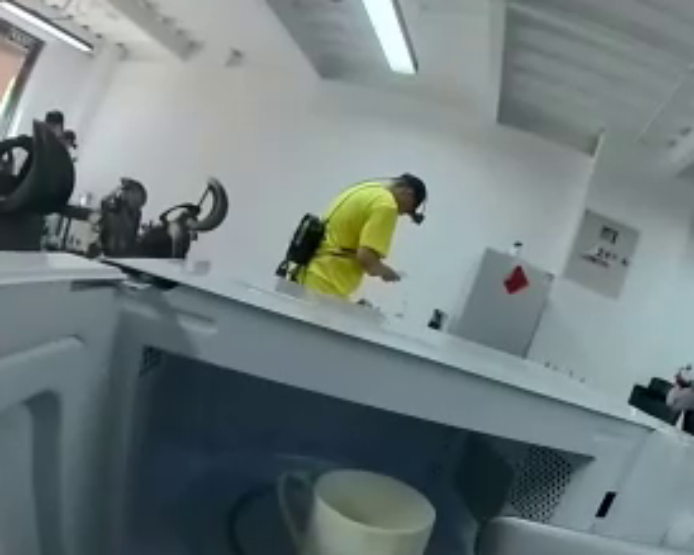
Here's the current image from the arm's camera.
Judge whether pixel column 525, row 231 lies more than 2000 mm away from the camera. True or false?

True

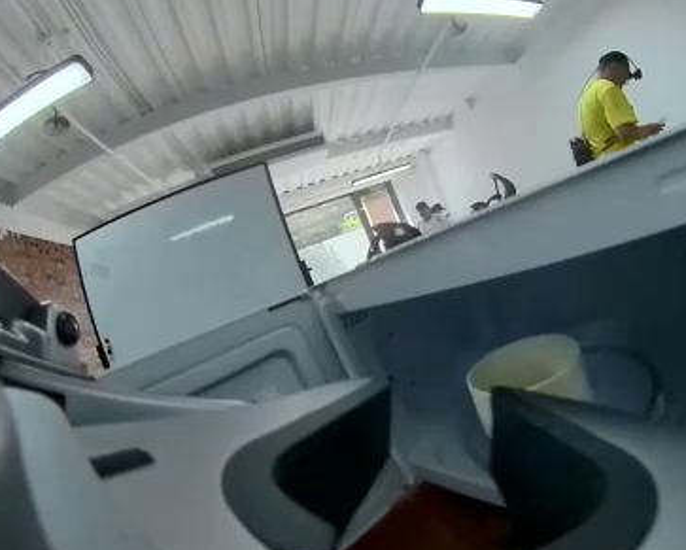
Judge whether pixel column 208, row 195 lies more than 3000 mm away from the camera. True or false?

False

